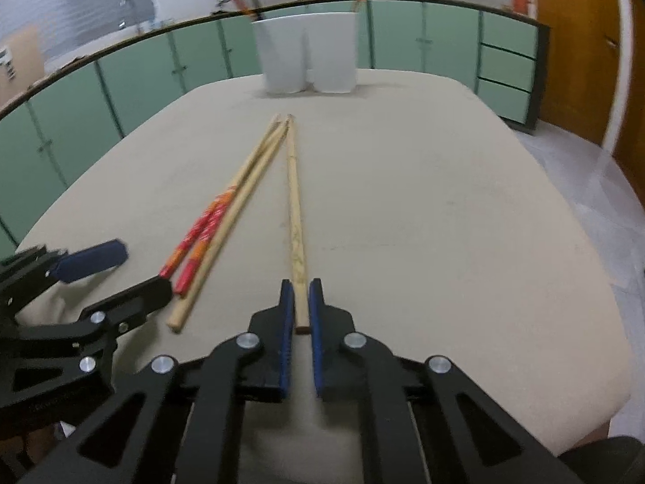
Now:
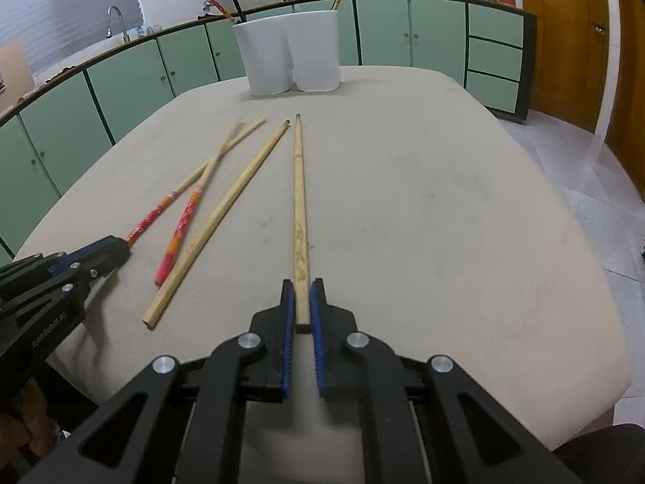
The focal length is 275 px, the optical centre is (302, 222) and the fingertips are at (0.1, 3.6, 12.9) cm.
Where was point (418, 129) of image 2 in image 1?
[434, 135]
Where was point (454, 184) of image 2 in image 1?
[469, 191]
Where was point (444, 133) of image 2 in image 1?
[460, 140]
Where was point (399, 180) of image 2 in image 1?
[416, 185]
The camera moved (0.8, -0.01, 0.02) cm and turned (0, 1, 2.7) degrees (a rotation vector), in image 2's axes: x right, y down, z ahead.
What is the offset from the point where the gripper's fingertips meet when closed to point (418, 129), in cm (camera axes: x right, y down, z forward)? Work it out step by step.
In image 1: (434, 135)
Lens distortion: too large to triangulate
Depth ≈ 24.2 cm
Right of the camera ≈ 11.4 cm
Down from the camera ≈ -9.1 cm
From the fingertips = (right, down, depth) − fingertips = (11.4, -9.1, 24.2) − (0.1, 3.6, 12.9) = (11.3, -12.7, 11.3) cm
Between the fingers? no
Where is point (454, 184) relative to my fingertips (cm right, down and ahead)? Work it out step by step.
In image 1: (469, 191)
Lens distortion: too large to triangulate
Depth ≈ 17.5 cm
Right of the camera ≈ 11.0 cm
Down from the camera ≈ -2.7 cm
From the fingertips = (right, down, depth) − fingertips = (11.0, -2.7, 17.5) − (0.1, 3.6, 12.9) = (10.9, -6.3, 4.6) cm
Between the fingers? no
